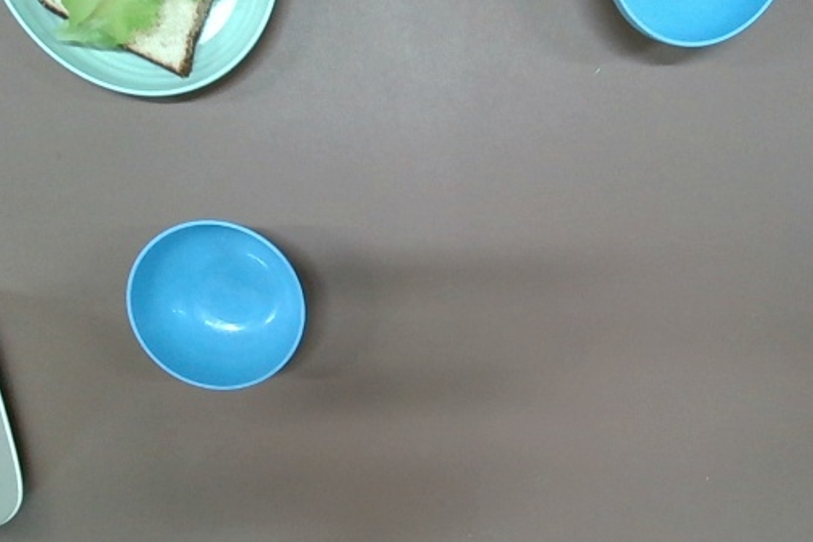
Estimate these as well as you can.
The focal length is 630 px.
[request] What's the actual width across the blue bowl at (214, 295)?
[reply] Around 133 millimeters across.
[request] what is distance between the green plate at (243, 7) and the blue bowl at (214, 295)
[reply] I'd say 223 millimeters.
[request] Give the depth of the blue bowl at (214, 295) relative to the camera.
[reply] It's 523 millimeters away.
